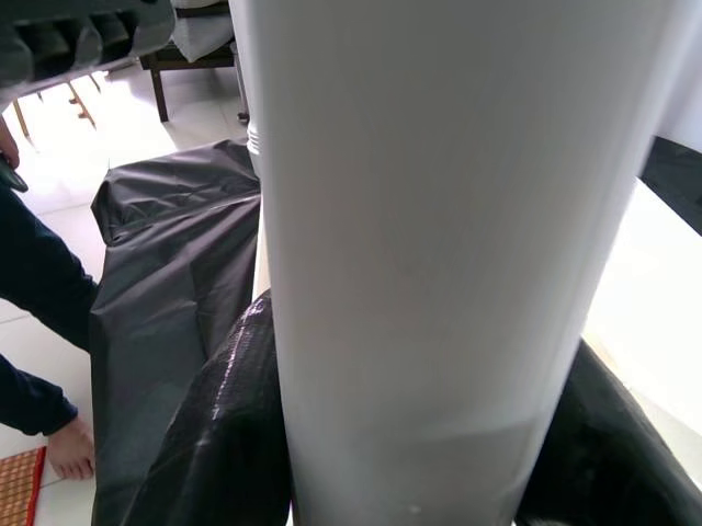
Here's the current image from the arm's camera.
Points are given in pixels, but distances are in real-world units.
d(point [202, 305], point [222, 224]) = 121 mm
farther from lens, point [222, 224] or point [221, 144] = point [221, 144]
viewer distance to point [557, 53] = 42 mm
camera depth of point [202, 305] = 371 mm
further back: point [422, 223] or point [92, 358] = point [92, 358]
